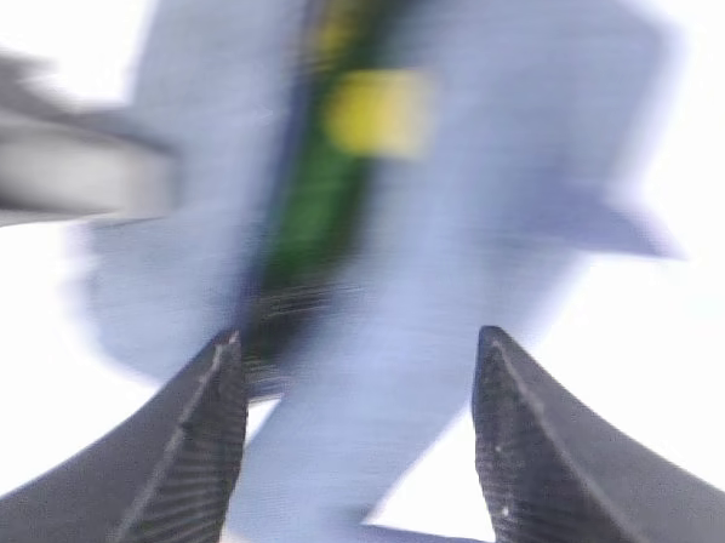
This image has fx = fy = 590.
Q1. I need to know: is the spot at (x=76, y=472) over 3.3 centimetres from the camera?
A1. yes

Q2. Depth to the spot at (x=189, y=389), please. Give it in cm. No need to be exact. Number only.
A2. 9

Q3. Is the spot at (x=143, y=435) in front of the spot at (x=719, y=249), as seen from the camera?
A3. yes

Q4. Is the spot at (x=721, y=172) further away from the camera than the spot at (x=210, y=390)?
A4. yes

Q5. What's the distance to the spot at (x=723, y=27) from the camera position (cm)? No need to be exact. Number only.
A5. 23

Q6. I'm wondering how far the spot at (x=210, y=390) is from the spot at (x=723, y=27). Give it in cm. No need to be exact. Number only.
A6. 24

Q7. The spot at (x=76, y=472) and the spot at (x=143, y=435): distance (cm)? No need to be exact. Number only.
A7. 1

